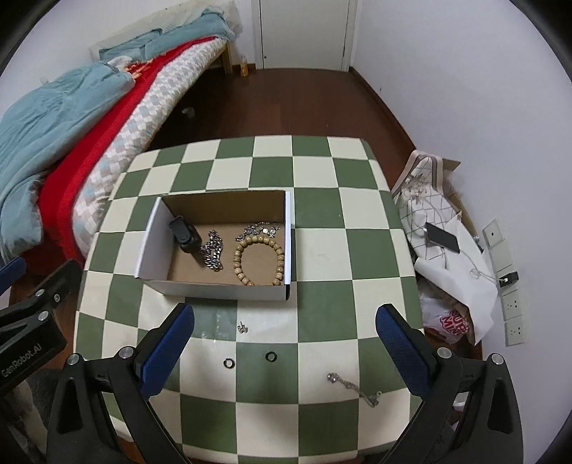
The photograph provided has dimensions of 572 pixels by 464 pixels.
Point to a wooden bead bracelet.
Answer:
(259, 259)

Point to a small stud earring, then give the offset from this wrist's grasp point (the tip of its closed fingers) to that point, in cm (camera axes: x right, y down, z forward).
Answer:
(243, 327), offset (-5.3, 6.9, 12.8)

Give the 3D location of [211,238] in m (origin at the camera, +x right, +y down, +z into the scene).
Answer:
(-0.107, -0.006, 0.311)

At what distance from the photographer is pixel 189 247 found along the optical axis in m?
0.262

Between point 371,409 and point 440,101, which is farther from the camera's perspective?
point 440,101

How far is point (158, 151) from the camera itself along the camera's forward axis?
0.423 metres

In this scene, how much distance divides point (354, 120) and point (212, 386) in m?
1.504

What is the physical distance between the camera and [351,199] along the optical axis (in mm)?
352

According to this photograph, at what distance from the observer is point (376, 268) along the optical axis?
295 mm

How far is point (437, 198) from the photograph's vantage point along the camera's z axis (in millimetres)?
680

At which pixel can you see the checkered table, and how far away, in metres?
[322, 250], 0.309 metres

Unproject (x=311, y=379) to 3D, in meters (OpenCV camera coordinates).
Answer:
(0.033, 0.166, 0.230)

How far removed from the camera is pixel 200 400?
211 mm

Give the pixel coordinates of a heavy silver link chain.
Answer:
(212, 250)

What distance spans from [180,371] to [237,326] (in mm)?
104

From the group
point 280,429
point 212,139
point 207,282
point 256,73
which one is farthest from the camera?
point 256,73

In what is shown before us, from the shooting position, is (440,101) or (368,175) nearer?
(368,175)

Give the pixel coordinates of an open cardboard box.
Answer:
[228,285]

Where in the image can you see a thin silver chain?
[353,385]

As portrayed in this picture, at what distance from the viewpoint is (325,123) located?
1190 mm

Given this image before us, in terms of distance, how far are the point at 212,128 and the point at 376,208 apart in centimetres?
120.9

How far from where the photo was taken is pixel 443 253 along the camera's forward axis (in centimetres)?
56.5

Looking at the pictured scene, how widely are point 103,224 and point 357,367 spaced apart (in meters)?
0.504
